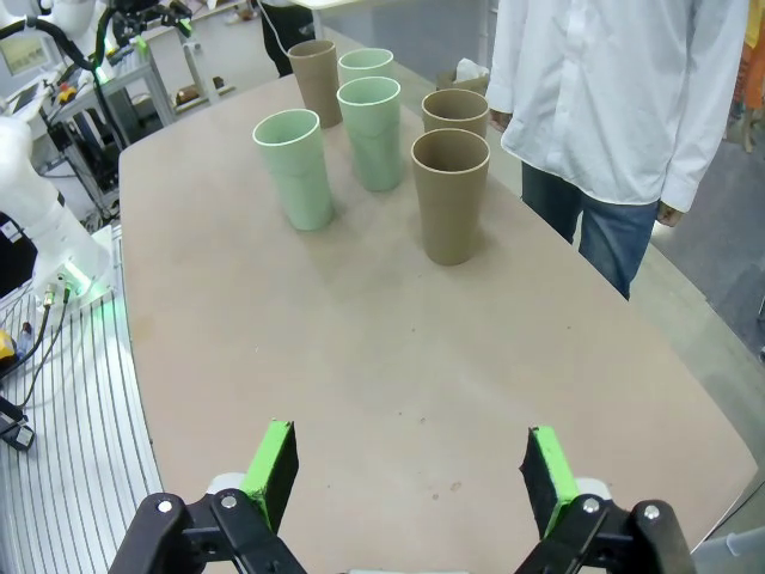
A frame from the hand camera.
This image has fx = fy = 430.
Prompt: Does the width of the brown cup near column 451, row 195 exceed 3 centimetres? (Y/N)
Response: Y.

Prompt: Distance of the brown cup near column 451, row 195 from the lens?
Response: ~44.8 centimetres.

